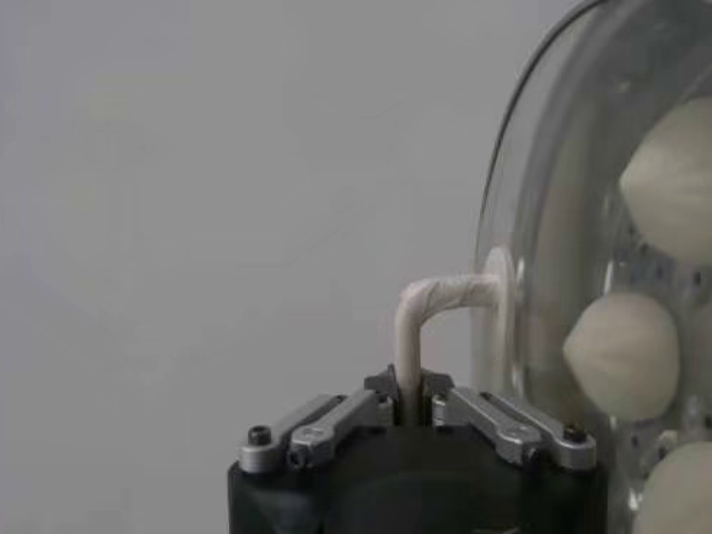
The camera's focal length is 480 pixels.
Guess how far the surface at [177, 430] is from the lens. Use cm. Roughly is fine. 55 centimeters
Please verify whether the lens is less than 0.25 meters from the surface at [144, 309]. no
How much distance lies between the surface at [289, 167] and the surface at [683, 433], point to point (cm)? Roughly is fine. 46 centimeters
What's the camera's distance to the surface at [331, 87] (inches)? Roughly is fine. 22 inches
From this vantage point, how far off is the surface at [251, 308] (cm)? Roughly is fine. 56 centimeters
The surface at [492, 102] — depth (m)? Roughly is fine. 0.57 meters
